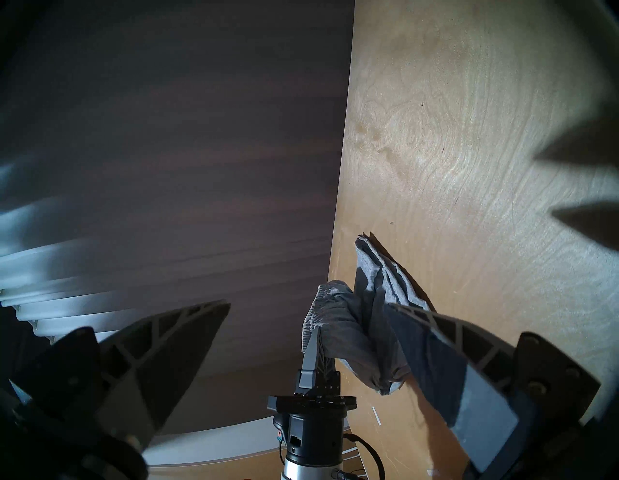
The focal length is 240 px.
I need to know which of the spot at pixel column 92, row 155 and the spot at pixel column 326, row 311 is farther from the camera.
spot at pixel column 92, row 155

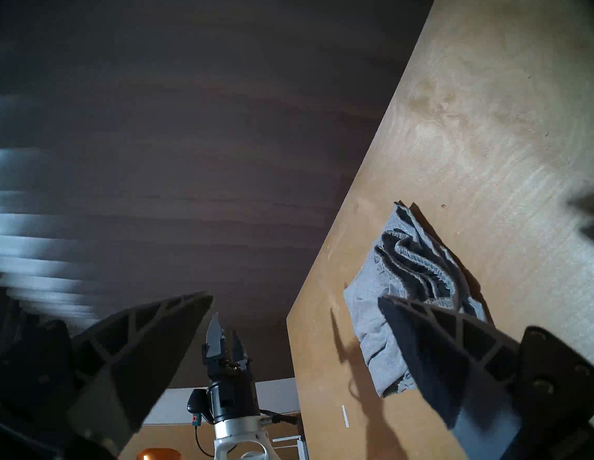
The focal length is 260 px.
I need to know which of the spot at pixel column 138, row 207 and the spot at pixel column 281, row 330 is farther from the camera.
spot at pixel column 281, row 330

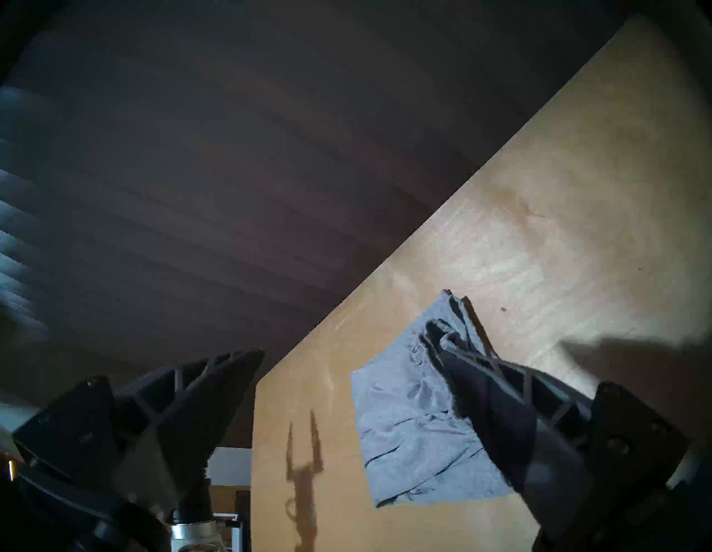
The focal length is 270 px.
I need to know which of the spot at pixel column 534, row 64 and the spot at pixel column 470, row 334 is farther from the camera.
spot at pixel column 534, row 64

